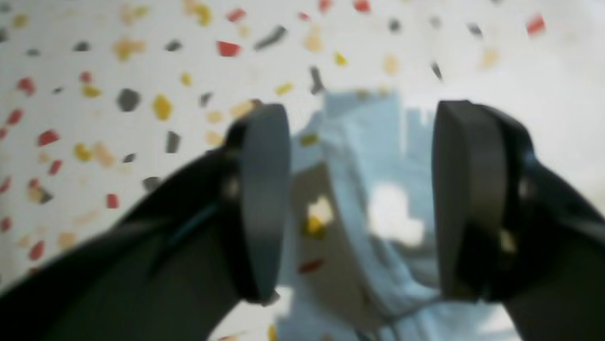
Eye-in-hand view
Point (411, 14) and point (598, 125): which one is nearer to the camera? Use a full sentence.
Between point (411, 14) and point (598, 125), the lens is nearest to point (598, 125).
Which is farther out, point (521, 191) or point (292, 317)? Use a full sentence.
Between point (292, 317) and point (521, 191), the one that lies farther from the camera is point (292, 317).
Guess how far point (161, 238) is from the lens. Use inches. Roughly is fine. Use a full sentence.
The photo places point (161, 238) at a depth of 3 inches.
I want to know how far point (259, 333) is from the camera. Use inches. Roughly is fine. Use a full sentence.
Point (259, 333) has a depth from the camera of 9 inches.
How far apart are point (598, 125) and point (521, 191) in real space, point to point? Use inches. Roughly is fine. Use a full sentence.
The vector from point (598, 125) to point (521, 191) has a length of 5 inches.
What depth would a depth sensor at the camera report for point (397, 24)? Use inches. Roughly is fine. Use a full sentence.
Relative to the camera, point (397, 24) sits at a depth of 9 inches.
